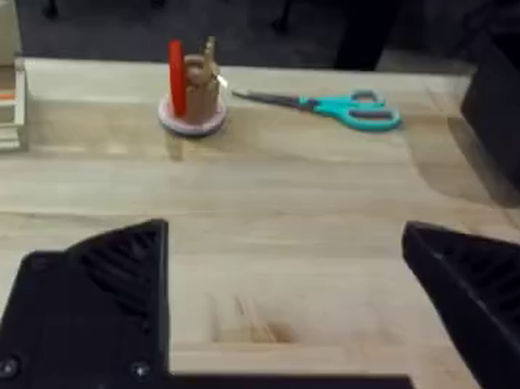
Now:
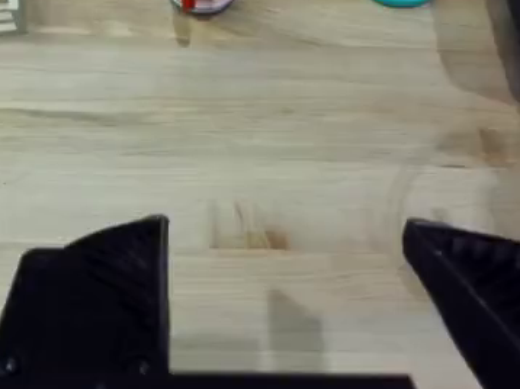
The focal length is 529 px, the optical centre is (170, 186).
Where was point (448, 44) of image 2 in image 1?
[421, 159]
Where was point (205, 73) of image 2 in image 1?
[198, 182]
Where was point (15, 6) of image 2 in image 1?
[20, 122]
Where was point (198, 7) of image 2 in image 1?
[189, 129]
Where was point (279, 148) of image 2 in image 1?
[275, 246]
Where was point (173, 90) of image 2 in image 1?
[167, 196]
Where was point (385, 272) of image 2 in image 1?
[404, 366]
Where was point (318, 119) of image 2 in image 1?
[311, 220]
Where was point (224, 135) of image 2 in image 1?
[219, 234]
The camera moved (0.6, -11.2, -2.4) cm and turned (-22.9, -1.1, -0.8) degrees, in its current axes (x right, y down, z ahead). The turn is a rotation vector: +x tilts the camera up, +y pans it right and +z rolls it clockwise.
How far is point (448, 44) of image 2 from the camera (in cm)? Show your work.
Same point in image 1: (421, 159)
Lens distortion: small
With the camera's turn undone = (421, 159) rotated by (22.9, 1.1, 0.8) degrees = (464, -67)
Parallax in y = -67 − 44 = -111 px
Pixels from centre = -67 − 186 = -253 px
Depth = (focal length × move down − pixels from centre × move ahead) ÷ parallax = (529 × (-11.2) − (-253) × (-2.4)) ÷ (-111) = (-5924.8 − 607.2) ÷ (-111) = -6532 ÷ (-111) = 58.8 cm
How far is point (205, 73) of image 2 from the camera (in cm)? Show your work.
Same point in image 1: (198, 182)
Lens distortion: small
With the camera's turn undone = (198, 182) rotated by (22.9, 1.1, 0.8) degrees = (213, -42)
Parallax in y = -42 − 73 = -115 px
Pixels from centre = -42 − 186 = -228 px
Depth = (focal length × move down − pixels from centre × move ahead) ÷ parallax = (529 × (-11.2) − (-228) × (-2.4)) ÷ (-115) = (-5924.8 − 547.2) ÷ (-115) = -6472 ÷ (-115) = 56.3 cm
